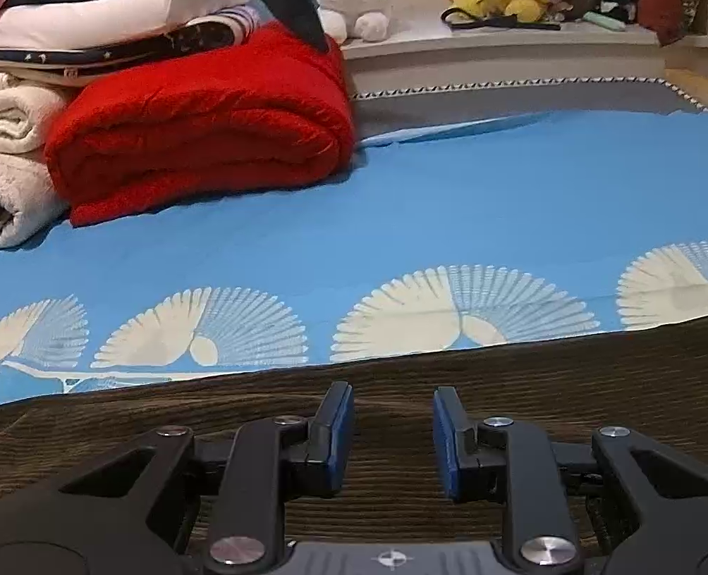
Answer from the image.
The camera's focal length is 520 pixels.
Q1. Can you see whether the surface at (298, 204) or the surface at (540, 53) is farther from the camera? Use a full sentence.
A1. Of the surface at (298, 204) and the surface at (540, 53), the one with the larger depth is the surface at (540, 53).

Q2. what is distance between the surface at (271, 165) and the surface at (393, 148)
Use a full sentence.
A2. As the crow flies, the surface at (271, 165) to the surface at (393, 148) is 26.2 centimetres.

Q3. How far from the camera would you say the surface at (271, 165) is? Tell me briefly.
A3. The depth of the surface at (271, 165) is 92.1 centimetres.

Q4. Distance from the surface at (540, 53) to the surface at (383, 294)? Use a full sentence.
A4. The surface at (540, 53) lies at a distance from the surface at (383, 294) of about 98.5 centimetres.

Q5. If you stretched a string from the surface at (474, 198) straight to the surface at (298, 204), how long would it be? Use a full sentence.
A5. The Euclidean distance from the surface at (474, 198) to the surface at (298, 204) measures 29.8 centimetres.

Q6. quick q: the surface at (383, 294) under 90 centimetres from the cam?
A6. yep

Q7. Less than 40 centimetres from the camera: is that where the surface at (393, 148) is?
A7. nope

